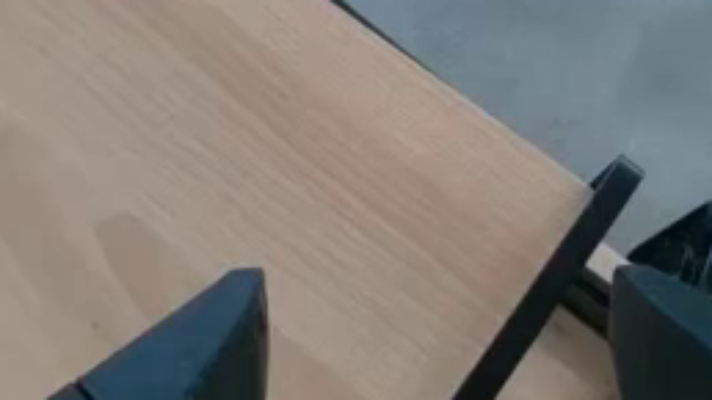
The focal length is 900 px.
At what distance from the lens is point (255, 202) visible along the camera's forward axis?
33.2 centimetres

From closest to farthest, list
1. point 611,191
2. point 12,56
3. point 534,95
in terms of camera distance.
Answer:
point 611,191, point 12,56, point 534,95

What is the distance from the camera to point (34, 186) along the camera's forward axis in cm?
32.7

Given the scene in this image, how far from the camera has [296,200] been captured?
33.3 centimetres

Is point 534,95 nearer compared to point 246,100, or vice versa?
point 246,100

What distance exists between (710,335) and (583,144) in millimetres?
1403

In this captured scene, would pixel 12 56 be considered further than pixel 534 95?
No

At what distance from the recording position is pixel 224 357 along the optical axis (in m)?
0.082

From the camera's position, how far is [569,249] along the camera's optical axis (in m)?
0.314

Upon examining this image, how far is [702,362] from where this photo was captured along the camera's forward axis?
8.3cm

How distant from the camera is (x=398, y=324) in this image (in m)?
0.322

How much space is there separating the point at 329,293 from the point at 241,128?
0.236 ft

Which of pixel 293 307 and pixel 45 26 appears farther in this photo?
pixel 45 26

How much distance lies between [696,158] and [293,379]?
128.7cm

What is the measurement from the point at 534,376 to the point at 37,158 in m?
0.273

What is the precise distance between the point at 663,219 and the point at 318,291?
3.940ft

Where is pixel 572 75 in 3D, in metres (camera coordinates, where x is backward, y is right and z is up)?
(-1.482, 0.363, 0.209)

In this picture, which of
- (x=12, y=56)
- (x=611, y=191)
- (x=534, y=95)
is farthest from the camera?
(x=534, y=95)

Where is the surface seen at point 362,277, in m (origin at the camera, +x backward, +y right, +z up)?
(-0.326, 0.003, -0.028)

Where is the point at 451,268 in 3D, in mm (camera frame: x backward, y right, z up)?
(-329, 35, -25)

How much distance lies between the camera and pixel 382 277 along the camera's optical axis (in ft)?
1.072

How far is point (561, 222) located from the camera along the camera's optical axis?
0.339m

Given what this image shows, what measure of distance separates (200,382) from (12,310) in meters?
0.261
